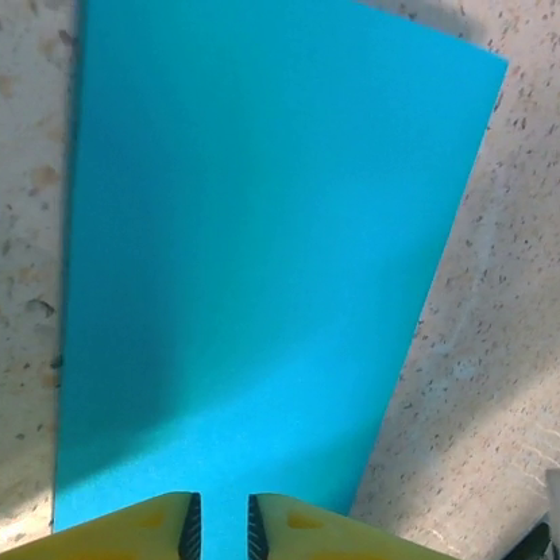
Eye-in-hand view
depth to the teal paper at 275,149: 9.5 centimetres
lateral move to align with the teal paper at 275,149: 0.9 centimetres right
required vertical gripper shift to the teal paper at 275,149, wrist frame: 5.8 centimetres up
